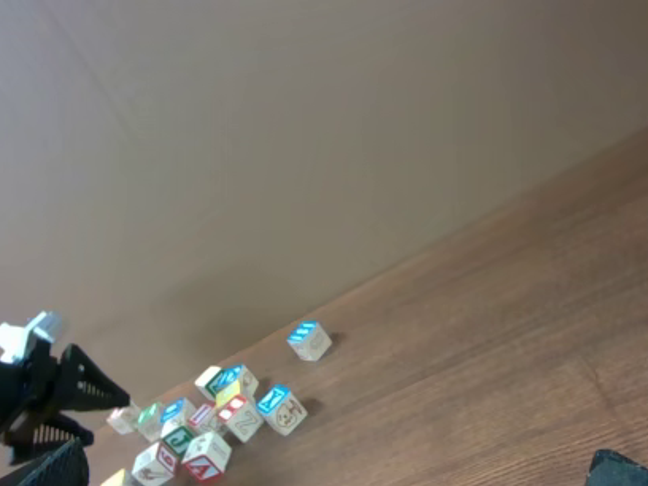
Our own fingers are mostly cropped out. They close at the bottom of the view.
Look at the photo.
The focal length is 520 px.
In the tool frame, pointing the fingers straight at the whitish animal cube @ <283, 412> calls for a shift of 2 inches left and 9 inches down.
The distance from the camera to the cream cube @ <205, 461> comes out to 18 inches.
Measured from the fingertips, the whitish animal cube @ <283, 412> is 15 inches away.
